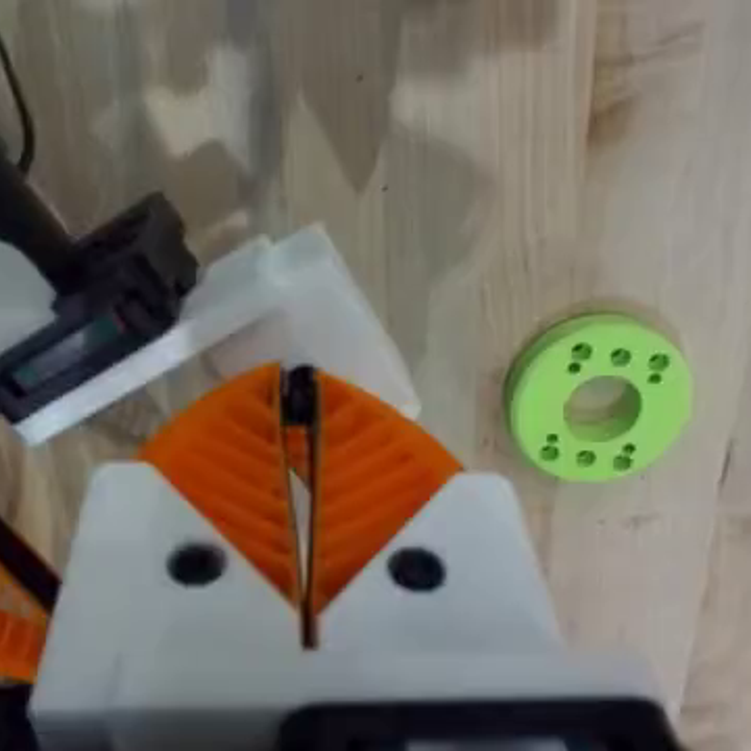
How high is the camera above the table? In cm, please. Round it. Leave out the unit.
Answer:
35
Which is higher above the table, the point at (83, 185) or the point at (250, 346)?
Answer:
point at (250, 346)
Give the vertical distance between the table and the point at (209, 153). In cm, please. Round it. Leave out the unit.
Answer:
0
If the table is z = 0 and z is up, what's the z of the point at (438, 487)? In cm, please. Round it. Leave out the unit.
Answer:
25
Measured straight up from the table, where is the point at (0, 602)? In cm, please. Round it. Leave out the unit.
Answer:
17
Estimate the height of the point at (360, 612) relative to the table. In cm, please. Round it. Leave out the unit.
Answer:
27
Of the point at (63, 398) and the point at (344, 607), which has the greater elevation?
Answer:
point at (344, 607)
